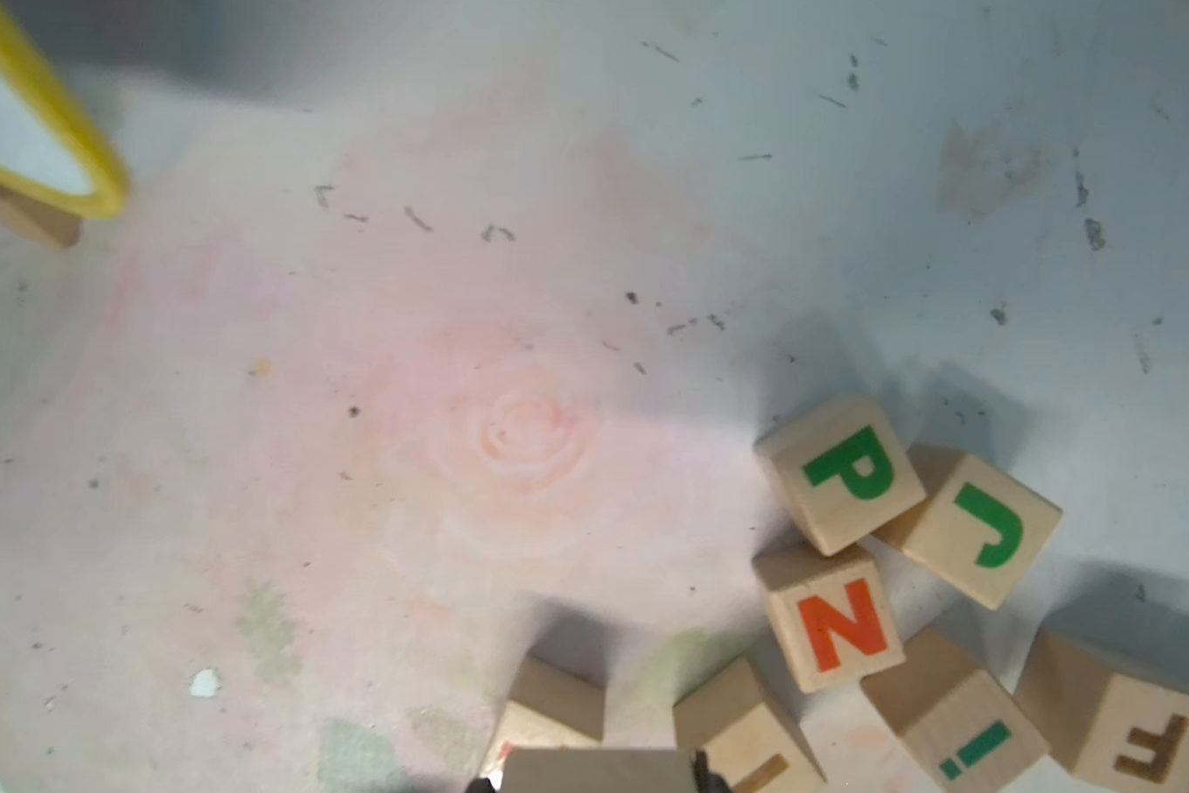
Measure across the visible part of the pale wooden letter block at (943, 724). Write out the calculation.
Real size ≈ 2.9 cm
Edge pixels: (911, 752), (996, 680)
Size in pixels = √((996 − 911)² + (752 − 680)²) = 111 px
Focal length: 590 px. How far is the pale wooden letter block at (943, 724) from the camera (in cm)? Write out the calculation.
Distance = focal length × real size ÷ size in pixels = 590 × 2.9 ÷ 111 = 15.4 cm
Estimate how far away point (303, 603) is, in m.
0.200
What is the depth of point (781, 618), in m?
0.159
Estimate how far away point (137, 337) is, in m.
0.195
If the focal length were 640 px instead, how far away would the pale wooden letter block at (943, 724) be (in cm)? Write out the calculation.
Distance = focal length × real size ÷ size in pixels = 640 × 2.9 ÷ 111 = 16.7 cm
